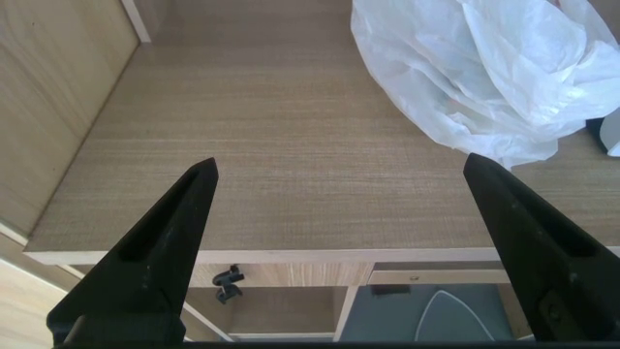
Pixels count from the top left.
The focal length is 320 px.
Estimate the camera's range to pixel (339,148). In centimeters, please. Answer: 33.7 cm.
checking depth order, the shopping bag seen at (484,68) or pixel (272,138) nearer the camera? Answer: The shopping bag seen at (484,68).
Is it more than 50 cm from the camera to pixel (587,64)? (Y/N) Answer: N.
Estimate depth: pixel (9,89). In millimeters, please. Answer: 254 mm.
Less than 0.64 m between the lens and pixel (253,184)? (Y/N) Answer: Y.
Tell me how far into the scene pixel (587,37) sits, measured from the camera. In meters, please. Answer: 0.226 m.
